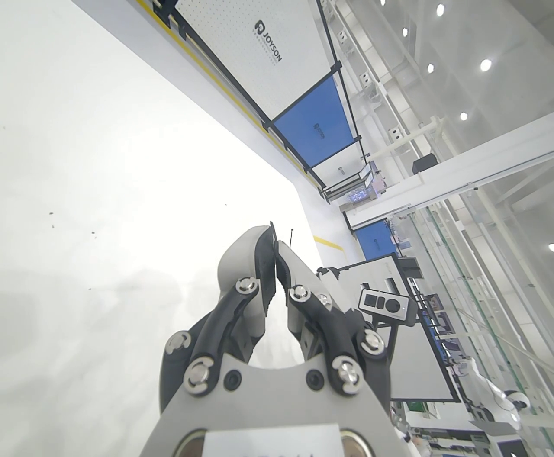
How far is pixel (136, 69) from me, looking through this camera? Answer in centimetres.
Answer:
28.5 centimetres
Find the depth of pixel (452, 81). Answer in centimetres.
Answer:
302.6 centimetres
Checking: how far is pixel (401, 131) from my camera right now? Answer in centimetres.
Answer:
373.9 centimetres
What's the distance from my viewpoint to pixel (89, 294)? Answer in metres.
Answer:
0.157 metres
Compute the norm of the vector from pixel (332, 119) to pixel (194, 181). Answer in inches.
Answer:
106.0 inches
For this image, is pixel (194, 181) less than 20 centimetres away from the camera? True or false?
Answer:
false
